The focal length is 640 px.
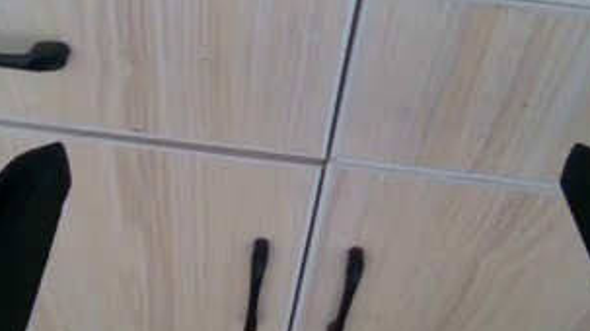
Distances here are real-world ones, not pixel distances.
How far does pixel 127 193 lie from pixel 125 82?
9.9 centimetres

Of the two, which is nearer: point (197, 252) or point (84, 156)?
point (84, 156)

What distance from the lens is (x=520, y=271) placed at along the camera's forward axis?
47.8 cm

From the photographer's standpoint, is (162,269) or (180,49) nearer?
(180,49)

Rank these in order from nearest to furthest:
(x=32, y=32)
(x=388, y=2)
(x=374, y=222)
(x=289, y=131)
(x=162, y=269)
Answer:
(x=388, y=2) < (x=32, y=32) < (x=289, y=131) < (x=374, y=222) < (x=162, y=269)

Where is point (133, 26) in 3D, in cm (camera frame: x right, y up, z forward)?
(-8.6, 7.4, 34.7)

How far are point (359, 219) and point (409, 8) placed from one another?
166mm

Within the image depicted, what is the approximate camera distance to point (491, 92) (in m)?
0.36

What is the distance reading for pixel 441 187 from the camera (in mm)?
416

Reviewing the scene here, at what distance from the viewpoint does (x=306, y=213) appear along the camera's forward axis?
1.460 ft

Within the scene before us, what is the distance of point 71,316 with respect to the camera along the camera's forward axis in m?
0.58

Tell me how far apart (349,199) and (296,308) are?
14.5 centimetres

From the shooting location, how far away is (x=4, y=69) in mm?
374

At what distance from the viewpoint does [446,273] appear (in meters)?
0.49

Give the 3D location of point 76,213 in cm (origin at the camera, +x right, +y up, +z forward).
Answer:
(-15.7, -3.5, 46.6)

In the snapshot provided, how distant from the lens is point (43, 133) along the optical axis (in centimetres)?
41.0

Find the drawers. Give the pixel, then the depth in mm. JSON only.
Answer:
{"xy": [41, 32], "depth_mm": 354}

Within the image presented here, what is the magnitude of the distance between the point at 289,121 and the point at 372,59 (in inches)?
2.58
